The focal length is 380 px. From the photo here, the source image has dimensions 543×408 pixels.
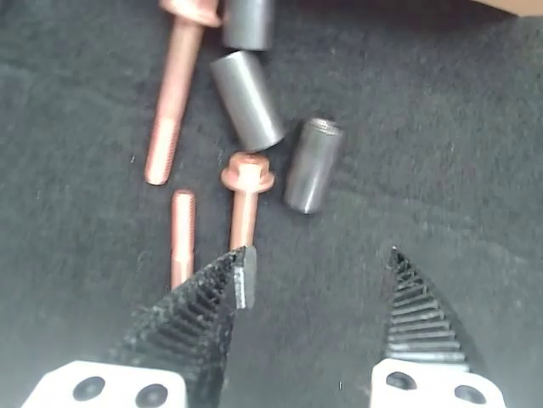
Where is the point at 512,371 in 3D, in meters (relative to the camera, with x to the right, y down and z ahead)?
(0.133, 0.092, 0.214)

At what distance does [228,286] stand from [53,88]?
11.3cm

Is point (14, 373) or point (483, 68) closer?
point (483, 68)

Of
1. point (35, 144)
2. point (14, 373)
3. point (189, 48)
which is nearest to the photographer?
point (189, 48)

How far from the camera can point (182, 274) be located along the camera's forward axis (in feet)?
0.598

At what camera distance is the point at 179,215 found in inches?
6.73

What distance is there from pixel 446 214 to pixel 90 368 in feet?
0.513

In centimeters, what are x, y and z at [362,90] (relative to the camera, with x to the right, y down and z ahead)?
(3.7, -4.6, 15.7)

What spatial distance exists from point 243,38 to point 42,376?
0.711ft

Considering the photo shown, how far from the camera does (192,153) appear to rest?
0.167 meters

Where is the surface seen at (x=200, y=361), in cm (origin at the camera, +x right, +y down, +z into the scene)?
(-1.6, 3.5, 8.6)

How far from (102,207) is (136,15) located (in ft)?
0.277

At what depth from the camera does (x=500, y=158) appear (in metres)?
0.167

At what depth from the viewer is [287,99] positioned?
158 millimetres

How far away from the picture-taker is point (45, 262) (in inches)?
7.54

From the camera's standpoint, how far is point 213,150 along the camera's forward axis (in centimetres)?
16.7

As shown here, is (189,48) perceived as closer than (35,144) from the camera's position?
Yes

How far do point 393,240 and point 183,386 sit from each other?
0.438 ft

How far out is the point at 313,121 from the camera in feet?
0.506

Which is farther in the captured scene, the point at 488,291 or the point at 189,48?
the point at 488,291

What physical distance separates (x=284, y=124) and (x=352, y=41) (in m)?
0.041

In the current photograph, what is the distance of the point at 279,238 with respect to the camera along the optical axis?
18.4 cm

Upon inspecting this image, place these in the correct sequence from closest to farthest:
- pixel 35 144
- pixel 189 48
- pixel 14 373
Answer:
pixel 189 48, pixel 35 144, pixel 14 373
